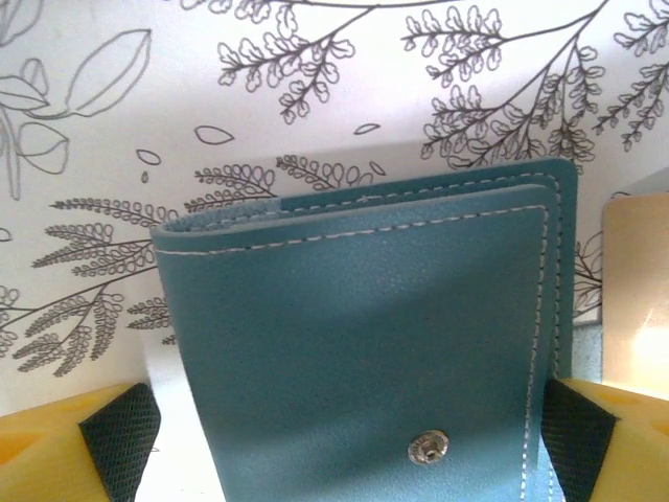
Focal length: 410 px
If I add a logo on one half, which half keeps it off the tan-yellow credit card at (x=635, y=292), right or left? left
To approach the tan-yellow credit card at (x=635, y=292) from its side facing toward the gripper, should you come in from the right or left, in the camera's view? left
